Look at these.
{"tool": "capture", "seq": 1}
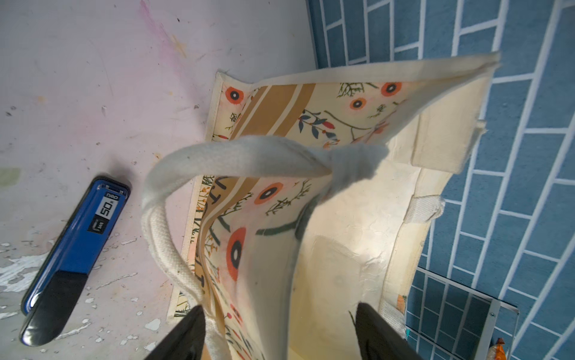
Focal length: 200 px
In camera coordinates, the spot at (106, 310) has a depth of 26 cm.
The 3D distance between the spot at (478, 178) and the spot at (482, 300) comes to 28 cm.
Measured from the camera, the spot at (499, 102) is 26 cm away.
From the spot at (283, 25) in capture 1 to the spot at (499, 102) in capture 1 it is 33 cm.
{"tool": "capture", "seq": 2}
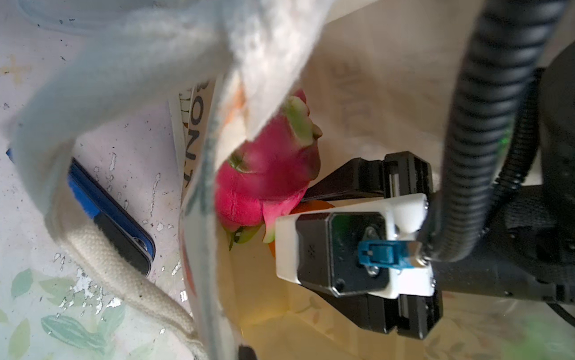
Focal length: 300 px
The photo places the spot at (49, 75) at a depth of 23 cm.
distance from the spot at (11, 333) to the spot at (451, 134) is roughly 36 cm
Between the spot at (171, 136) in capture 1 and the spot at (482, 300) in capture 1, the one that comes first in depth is the spot at (171, 136) in capture 1.
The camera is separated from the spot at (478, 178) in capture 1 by 32 cm.
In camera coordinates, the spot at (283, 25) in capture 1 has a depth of 34 cm.
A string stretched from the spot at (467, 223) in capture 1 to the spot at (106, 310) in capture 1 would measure 59 cm.
